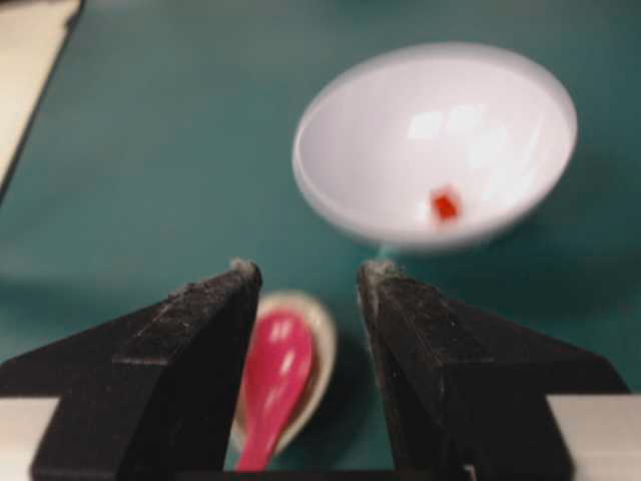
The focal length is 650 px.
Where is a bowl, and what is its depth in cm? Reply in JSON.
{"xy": [471, 122], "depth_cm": 41.0}
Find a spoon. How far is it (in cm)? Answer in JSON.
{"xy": [281, 351], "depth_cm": 32.9}
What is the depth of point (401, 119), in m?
0.425
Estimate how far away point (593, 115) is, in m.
0.414
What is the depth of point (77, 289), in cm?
42.8
